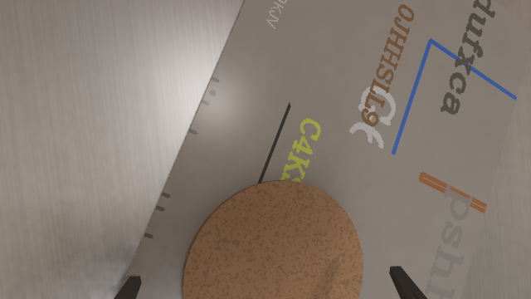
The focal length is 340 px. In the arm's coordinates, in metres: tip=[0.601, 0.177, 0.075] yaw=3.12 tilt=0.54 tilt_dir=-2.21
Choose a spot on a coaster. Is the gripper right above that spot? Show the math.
Coaster: at (275, 247)
Where the gripper would land: (250, 259)
Offset right in the image ≈ 0.014 m
Offset up in the image ≈ 0.004 m
Image right, in the arm's axes = (cos(yaw), sin(yaw)) = (cos(3.12), sin(3.12)) = (-1.000, 0.022)
Image up, in the arm's axes = (-sin(yaw), cos(yaw)) = (-0.022, -1.000)
Move = offset right × image right + offset up × image up = 0.014 × (-1.000, 0.022) + 0.004 × (-0.022, -1.000) = (-0.014, -0.004) m
Goal = tip + move = (0.601, 0.177) + (-0.014, -0.004) = (0.587, 0.173) m
Length of the move = √((-0.014)² + (-0.004)²) = 0.015 m
Lined up (within 0.02 m)? 0.015 < 0.02, so yes
